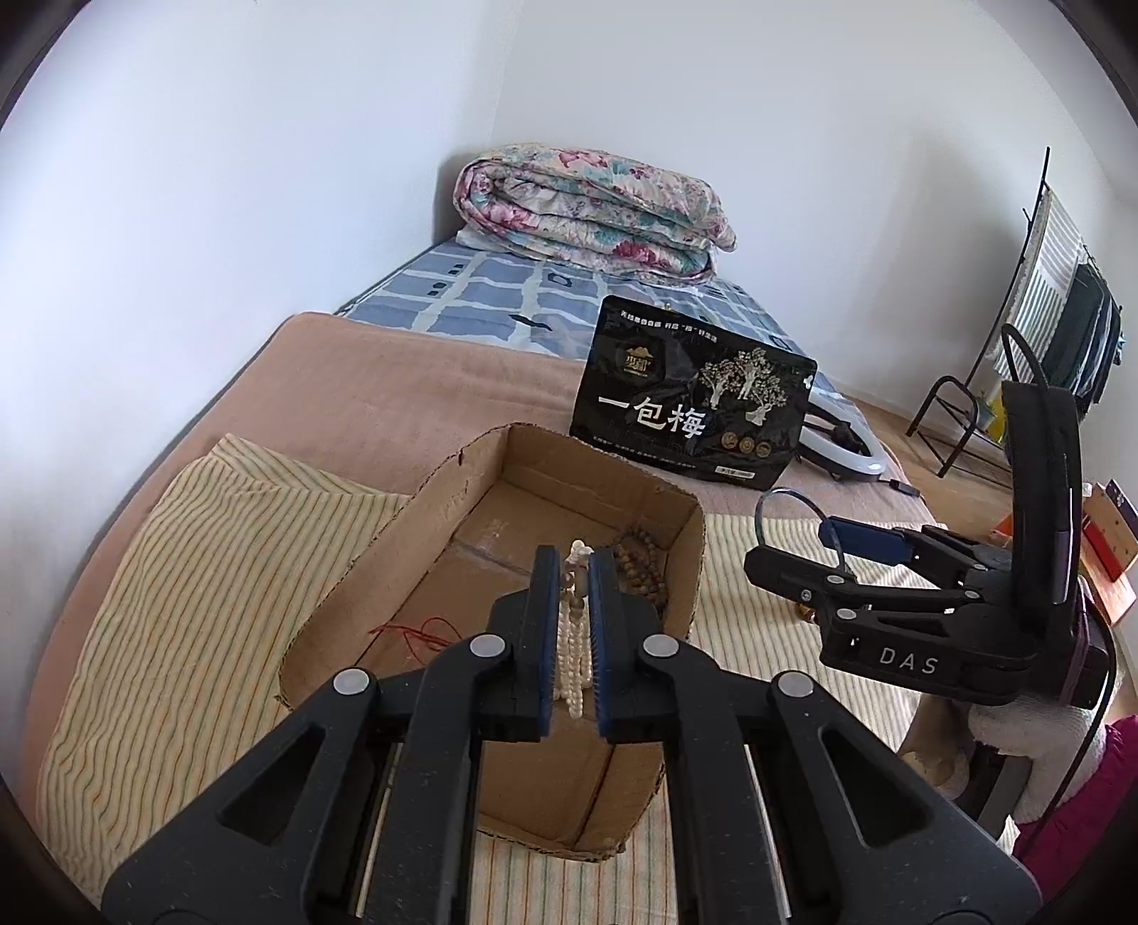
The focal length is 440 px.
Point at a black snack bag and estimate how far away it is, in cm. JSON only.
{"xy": [677, 393], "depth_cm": 42.0}
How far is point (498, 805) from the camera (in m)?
0.170
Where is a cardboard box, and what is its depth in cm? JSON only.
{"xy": [570, 795], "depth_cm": 18.2}
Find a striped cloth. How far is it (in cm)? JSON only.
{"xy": [215, 637], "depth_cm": 18.8}
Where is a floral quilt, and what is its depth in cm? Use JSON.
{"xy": [622, 216], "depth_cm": 100.4}
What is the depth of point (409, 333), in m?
0.544
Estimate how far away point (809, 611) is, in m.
0.313
